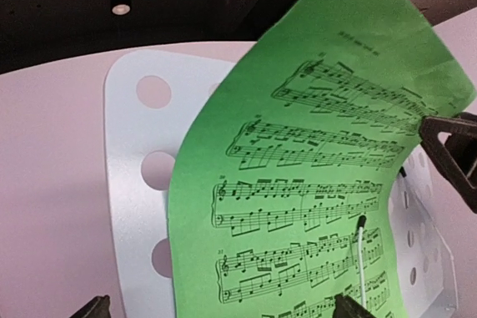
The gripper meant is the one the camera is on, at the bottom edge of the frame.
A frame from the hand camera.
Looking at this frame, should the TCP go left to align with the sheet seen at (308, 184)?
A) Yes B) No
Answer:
B) No
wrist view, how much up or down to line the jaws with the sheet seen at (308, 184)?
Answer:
0.2 inches up.
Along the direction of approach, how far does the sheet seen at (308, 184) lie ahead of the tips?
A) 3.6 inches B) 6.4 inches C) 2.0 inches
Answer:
A) 3.6 inches
